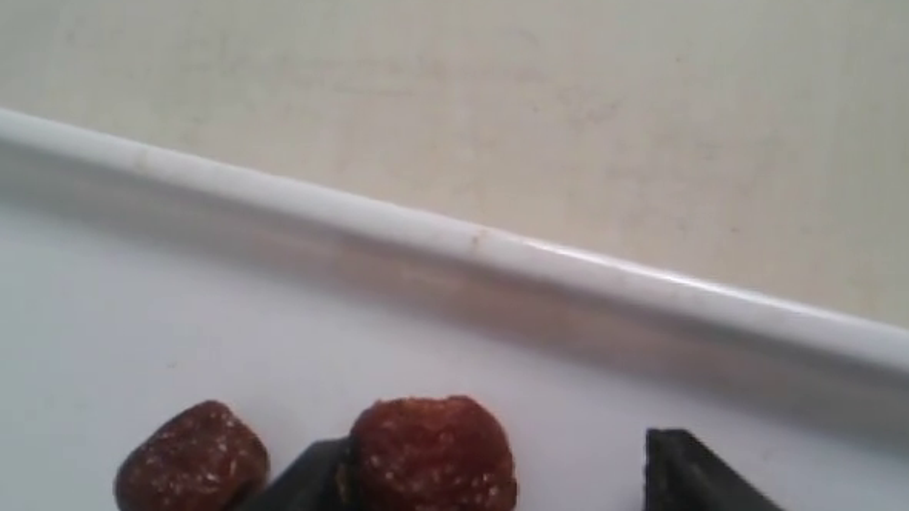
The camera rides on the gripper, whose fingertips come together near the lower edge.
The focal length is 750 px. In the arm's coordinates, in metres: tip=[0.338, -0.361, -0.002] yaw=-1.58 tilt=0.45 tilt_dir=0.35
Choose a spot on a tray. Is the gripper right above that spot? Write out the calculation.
Tray: at (169, 280)
Where the gripper would land: (500, 489)
Offset right in the image: about -0.070 m
Offset up in the image: about 0.035 m
Image right, in the arm's axes = (cos(yaw), sin(yaw)) = (cos(-1.58), sin(-1.58)) = (-0.009, -1.000)
Image up, in the arm's axes = (-sin(yaw), cos(yaw)) = (1.000, -0.009)
Move = offset right * image right + offset up * image up = -0.070 * (-0.009, -1.000) + 0.035 * (1.000, -0.009) = (0.036, 0.070) m
Target = tip + move = (0.338, -0.361) + (0.036, 0.070) = (0.374, -0.291) m
Distance to move = sqrt(0.036^2 + 0.070^2) = 0.079 m
Lined up (within 0.02 m)? 0.079 >= 0.02, so no
